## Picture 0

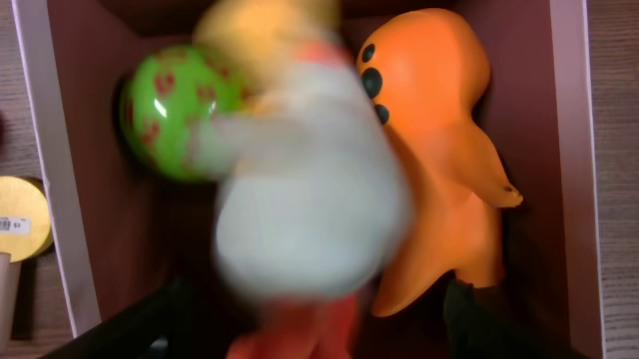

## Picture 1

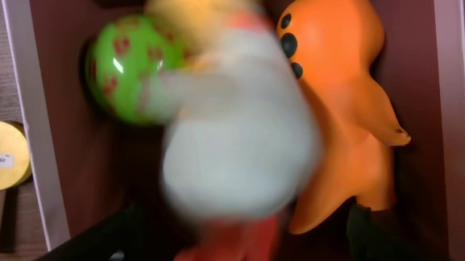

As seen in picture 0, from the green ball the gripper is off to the right.
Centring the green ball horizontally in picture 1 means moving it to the right.
